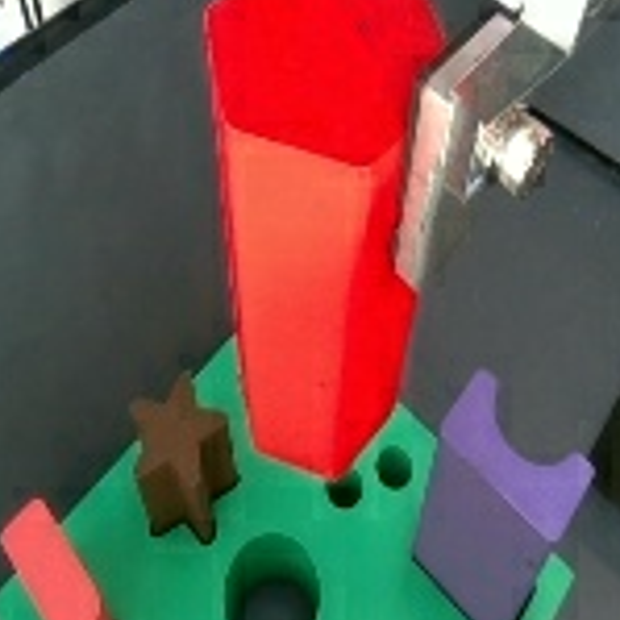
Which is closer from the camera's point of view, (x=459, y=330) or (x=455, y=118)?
(x=455, y=118)

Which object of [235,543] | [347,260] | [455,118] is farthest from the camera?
[235,543]

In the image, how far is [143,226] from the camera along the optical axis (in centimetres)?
43.3

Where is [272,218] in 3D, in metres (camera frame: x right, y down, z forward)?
(-0.007, -0.013, 0.125)

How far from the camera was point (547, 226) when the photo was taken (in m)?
0.554

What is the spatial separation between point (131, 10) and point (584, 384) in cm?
37.6

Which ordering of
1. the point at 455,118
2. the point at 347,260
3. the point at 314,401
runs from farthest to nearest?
1. the point at 314,401
2. the point at 347,260
3. the point at 455,118

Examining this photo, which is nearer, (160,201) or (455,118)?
(455,118)

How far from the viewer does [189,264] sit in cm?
45.0

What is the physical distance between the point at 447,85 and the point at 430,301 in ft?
1.379

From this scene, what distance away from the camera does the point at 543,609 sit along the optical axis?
0.354m

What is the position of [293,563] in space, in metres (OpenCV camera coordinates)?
(-0.010, 0.114, 0.394)

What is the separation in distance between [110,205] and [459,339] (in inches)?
10.41

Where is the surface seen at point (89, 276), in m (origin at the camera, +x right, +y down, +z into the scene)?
(-0.141, -0.016, 0.413)

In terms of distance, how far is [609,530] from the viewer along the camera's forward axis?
1.403 feet

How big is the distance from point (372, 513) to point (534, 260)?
246 mm

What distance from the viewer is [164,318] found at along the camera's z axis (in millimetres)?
441

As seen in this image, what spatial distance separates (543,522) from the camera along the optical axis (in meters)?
0.271

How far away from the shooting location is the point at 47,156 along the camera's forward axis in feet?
1.309

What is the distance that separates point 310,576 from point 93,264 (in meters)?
0.199

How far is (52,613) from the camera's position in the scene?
0.989 feet

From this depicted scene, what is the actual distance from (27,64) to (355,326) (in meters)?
0.380
